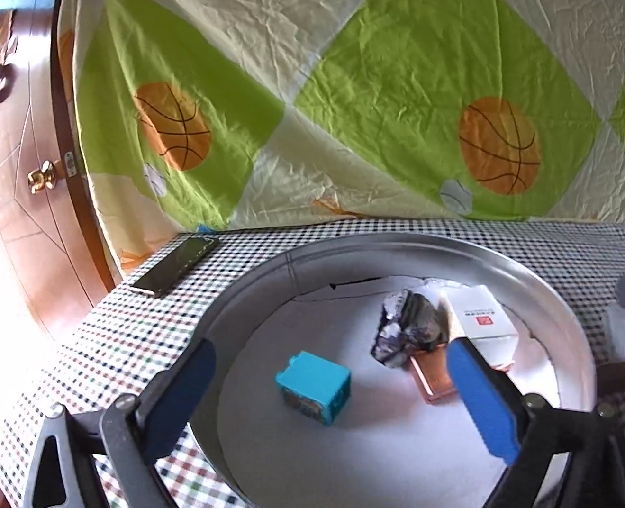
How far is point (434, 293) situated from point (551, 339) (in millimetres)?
127

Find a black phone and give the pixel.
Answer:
[175, 267]

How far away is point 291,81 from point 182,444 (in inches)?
17.13

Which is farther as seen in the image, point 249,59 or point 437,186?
point 437,186

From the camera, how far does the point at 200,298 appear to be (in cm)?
33.4

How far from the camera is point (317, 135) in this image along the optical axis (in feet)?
1.334

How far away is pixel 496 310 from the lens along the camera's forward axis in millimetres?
176

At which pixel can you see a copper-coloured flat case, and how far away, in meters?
(433,377), 0.175 meters

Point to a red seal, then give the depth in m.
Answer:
(486, 320), 0.170 m

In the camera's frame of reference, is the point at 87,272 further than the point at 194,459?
Yes

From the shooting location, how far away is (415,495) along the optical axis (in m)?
0.117

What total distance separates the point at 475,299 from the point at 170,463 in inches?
10.31

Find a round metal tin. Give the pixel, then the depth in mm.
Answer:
[570,314], 138 mm

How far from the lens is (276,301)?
27.5 centimetres

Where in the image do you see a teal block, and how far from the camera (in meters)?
[314,387], 0.166 meters

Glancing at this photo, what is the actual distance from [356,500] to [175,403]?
0.411 feet

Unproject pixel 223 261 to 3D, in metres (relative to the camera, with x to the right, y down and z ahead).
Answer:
(-0.129, 0.011, 0.410)

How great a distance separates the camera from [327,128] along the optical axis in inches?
15.55

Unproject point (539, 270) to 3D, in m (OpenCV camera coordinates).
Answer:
(0.292, 0.021, 0.289)

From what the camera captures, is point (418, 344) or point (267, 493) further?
point (418, 344)

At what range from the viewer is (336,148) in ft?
1.349

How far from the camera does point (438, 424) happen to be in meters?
0.156
